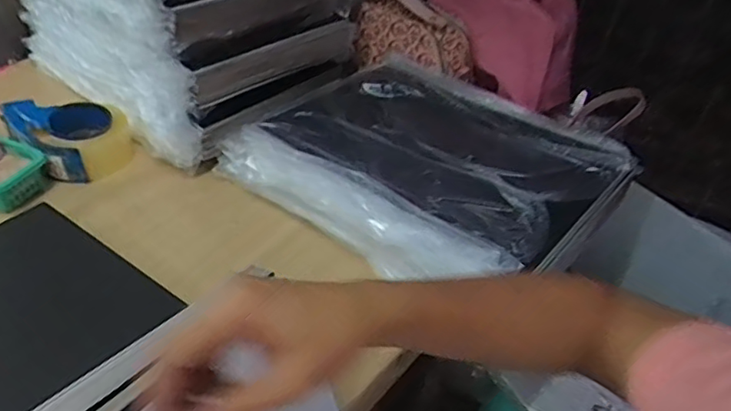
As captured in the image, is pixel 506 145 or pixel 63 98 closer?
pixel 506 145

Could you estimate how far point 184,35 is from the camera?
26.85 inches

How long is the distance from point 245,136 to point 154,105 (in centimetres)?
13.3

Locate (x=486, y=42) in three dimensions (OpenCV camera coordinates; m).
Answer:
(0.189, -0.253, 0.931)

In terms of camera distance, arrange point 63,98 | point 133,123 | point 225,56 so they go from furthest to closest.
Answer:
point 63,98 → point 133,123 → point 225,56

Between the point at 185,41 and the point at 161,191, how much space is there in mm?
209

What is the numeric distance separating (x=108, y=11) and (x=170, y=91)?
4.70 inches

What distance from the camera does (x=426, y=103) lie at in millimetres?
825

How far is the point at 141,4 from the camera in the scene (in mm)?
663

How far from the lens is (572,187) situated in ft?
2.269

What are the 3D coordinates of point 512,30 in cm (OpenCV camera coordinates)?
(21.8, -26.0, 88.7)

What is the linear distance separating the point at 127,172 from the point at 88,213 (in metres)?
0.092

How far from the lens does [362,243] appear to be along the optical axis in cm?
67.8

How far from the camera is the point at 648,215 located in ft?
3.381

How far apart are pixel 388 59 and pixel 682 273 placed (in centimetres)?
61.0

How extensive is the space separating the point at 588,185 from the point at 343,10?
43.3cm

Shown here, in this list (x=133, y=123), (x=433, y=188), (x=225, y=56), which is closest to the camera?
(x=433, y=188)

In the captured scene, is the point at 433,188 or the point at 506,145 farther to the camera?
the point at 506,145

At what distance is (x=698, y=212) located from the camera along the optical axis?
1.023 meters

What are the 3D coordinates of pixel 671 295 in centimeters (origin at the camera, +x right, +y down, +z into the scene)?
(52.1, 15.2, 101.4)

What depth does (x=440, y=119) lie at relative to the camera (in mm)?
780

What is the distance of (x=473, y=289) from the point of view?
383mm

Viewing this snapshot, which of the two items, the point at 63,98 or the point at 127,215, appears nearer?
the point at 127,215
